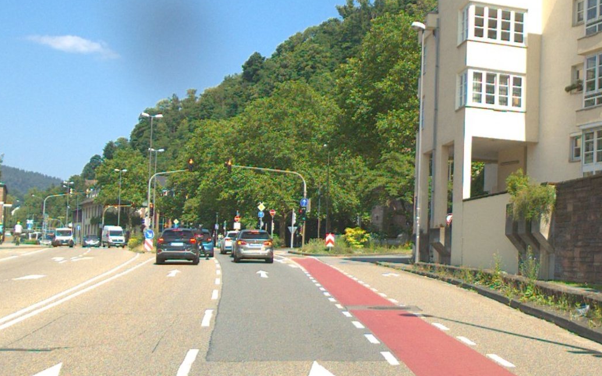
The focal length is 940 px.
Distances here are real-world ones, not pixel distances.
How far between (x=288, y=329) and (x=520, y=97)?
28.8m

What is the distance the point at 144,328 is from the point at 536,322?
22.3 feet

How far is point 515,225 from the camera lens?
3159 centimetres

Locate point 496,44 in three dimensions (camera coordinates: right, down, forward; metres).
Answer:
(8.40, -5.89, 40.33)

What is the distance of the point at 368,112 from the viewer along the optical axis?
3145 inches

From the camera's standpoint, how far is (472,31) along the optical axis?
40010mm

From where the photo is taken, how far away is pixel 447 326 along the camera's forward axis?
14.9m

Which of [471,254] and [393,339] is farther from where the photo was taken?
[471,254]

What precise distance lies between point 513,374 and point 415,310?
8.49 m

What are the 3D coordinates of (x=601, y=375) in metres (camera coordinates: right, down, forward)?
(3.21, 1.90, 9.85)

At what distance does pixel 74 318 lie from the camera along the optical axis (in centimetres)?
1601

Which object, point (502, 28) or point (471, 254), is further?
point (502, 28)

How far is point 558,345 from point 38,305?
1051cm

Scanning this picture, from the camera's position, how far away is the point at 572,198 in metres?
27.9

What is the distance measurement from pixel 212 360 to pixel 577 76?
103 ft

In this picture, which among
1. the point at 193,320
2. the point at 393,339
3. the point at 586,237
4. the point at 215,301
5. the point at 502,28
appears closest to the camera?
the point at 393,339

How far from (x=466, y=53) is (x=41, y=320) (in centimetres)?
2801

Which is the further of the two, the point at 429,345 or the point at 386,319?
the point at 386,319

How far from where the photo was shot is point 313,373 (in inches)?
389

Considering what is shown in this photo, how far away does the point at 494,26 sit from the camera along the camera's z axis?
4383cm

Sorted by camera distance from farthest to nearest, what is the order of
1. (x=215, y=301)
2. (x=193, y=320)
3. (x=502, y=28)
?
(x=502, y=28), (x=215, y=301), (x=193, y=320)

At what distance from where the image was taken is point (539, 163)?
133 ft

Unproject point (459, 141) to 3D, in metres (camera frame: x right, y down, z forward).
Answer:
(6.82, -1.90, 40.26)
